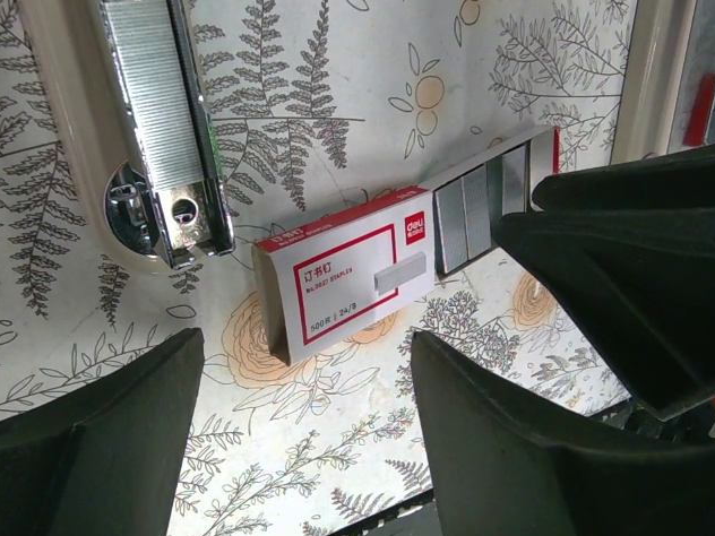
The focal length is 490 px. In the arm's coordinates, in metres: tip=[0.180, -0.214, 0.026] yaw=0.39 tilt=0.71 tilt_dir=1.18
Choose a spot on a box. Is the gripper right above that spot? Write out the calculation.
Box: pixel (346, 266)
Where the gripper would land: (307, 337)
Gap right in the image ≈ 0.016 m
Gap up in the image ≈ 0.020 m
Image right, in the arm's axes = (cos(yaw), sin(yaw)) = (cos(0.39), sin(0.39)) = (0.925, 0.380)
Image up, in the arm's axes = (-sin(yaw), cos(yaw)) = (-0.380, 0.925)
Move = gap right × image right + gap up × image up = 0.016 × (0.925, 0.380) + 0.020 × (-0.380, 0.925) = (0.007, 0.025) m
Target = tip + move = (0.180, -0.214) + (0.007, 0.025) = (0.187, -0.189) m
Length of the move = √(0.007² + 0.025²) = 0.026 m
Lined up (within 0.02 m)? 0.026 ≥ 0.02, so no
